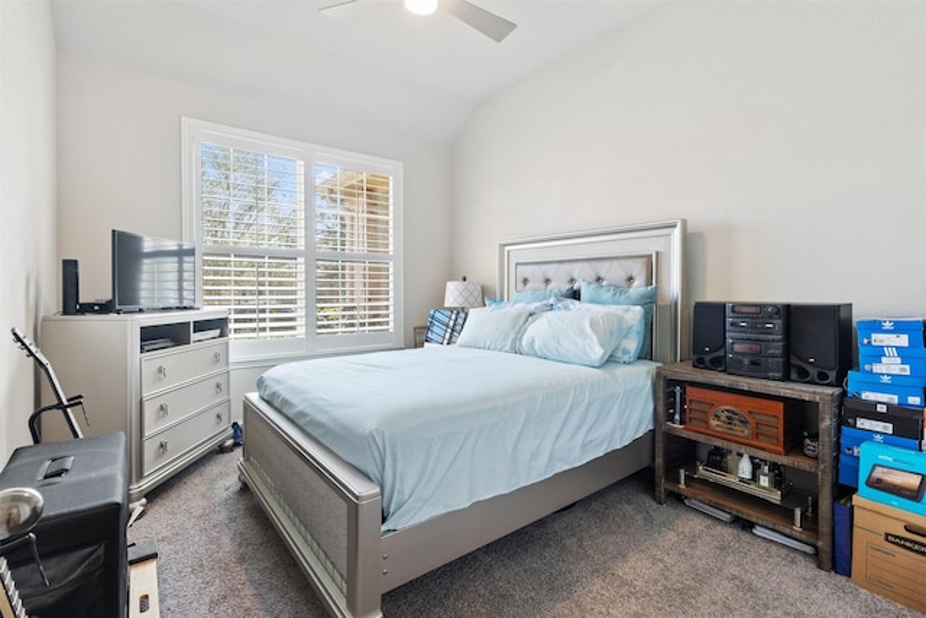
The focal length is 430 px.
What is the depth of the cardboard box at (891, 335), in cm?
167.4
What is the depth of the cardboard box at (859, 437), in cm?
175.0
